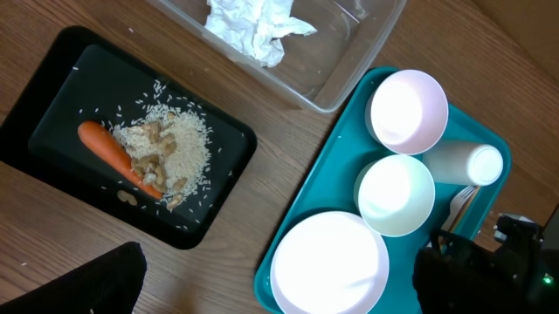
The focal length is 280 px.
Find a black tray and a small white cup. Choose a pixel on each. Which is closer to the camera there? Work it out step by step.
Black tray: pixel (90, 78), depth: about 37.0 cm
Small white cup: pixel (395, 184), depth: about 44.0 cm
Comparison: 37.0 < 44.0
Closer: black tray
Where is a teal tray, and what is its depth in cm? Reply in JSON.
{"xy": [352, 149], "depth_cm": 44.0}
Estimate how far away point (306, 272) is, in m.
0.439
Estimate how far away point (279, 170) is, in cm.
42.6
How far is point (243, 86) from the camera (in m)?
0.408
